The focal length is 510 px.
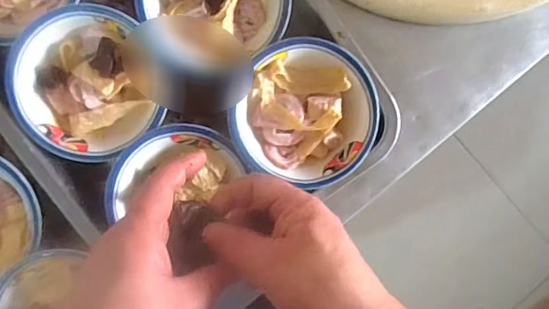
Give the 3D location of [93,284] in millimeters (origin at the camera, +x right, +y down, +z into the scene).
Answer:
(-104, 74, 291)

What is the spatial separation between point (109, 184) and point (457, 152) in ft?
3.319

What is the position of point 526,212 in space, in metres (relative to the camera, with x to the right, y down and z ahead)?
(0.622, 0.143, 1.251)

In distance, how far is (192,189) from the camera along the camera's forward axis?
0.454 m

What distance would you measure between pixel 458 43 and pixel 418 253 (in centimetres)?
89.0

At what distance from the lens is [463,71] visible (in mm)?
504

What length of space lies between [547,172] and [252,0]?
3.427ft

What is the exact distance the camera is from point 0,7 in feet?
1.410

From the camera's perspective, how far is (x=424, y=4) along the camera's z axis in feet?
1.425

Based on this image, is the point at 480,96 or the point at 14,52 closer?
the point at 14,52

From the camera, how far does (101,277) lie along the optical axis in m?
0.293

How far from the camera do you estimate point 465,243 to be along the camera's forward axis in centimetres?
127.5

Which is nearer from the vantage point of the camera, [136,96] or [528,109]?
[136,96]

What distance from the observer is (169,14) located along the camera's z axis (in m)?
0.442

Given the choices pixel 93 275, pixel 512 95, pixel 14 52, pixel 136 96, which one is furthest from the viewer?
pixel 512 95

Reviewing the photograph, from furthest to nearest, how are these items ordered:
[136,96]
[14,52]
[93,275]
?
1. [136,96]
2. [14,52]
3. [93,275]

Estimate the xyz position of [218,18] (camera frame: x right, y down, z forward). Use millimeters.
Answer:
(-48, -117, 434)

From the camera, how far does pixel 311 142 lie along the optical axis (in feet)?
1.501

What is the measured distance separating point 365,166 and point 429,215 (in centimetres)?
89.6

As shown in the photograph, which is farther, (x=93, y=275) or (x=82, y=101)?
(x=82, y=101)

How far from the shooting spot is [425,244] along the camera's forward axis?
4.206 ft

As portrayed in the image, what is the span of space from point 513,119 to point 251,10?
3.150 ft

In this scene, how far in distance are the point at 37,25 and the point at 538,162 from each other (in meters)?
1.168
